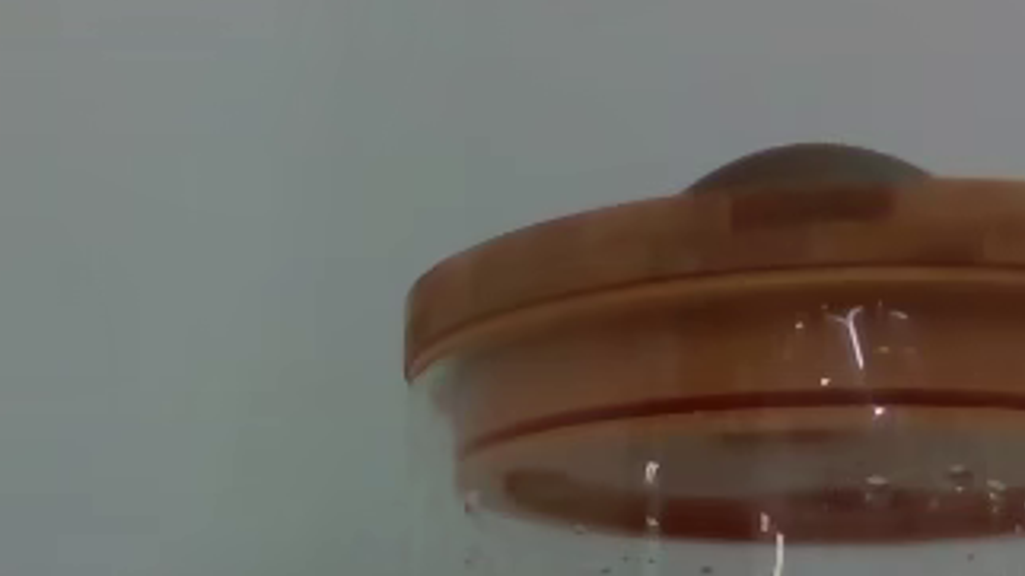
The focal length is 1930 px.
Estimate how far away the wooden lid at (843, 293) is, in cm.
30.5
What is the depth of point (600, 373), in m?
0.307
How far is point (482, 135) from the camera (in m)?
0.484
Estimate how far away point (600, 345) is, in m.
0.306
